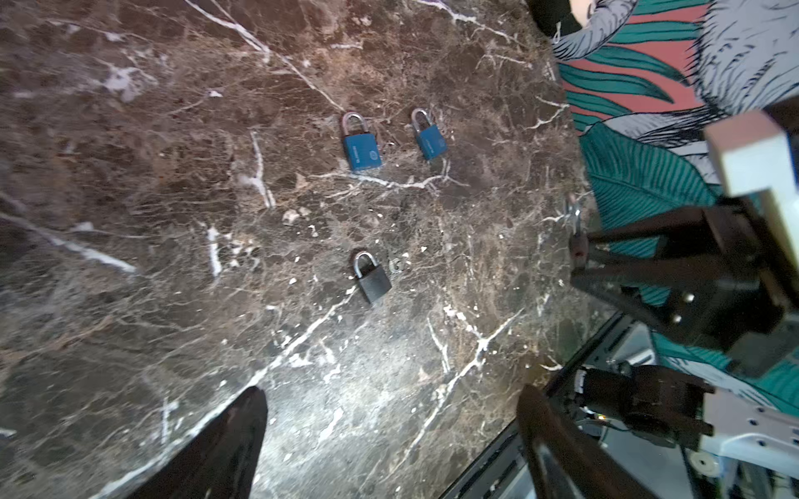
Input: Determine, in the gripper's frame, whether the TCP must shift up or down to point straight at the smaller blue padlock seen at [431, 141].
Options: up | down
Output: up
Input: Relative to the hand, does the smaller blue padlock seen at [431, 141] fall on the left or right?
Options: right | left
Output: right
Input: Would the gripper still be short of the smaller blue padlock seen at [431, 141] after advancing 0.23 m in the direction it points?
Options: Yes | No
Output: Yes
